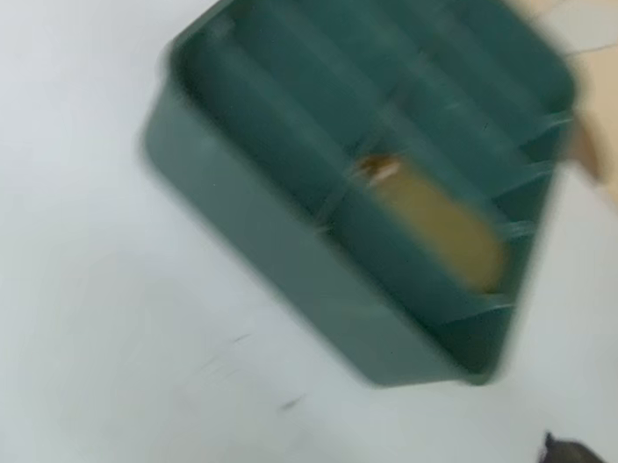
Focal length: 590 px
Query: Kindly provide the distance between the surface at (243,417) and the surface at (188,94).
A: 10.1 cm
B: 17.2 cm
C: 29.1 cm
Result: B
Query: Kindly provide the distance between the surface at (233,300) and the surface at (488,37).
A: 139.6 cm
B: 13.6 cm
C: 29.5 cm
D: 64.2 cm
Result: C
Query: Kindly provide the distance between the surface at (388,343) and the surface at (496,298).
A: 11.1 cm
B: 7.2 cm
Result: B
Query: From the camera's point of view, how much farther is the surface at (546,7) than the surface at (496,298)?
A: 29.8 cm
B: 10.4 cm
C: 50.2 cm
D: 17.6 cm
Result: D
Query: The surface at (233,300) is how far from the camera?
A: 72.3 cm
B: 35.6 cm
Result: B
Query: The surface at (488,37) nearer to the lens than the surface at (388,343)?
A: Yes
B: No
Result: B
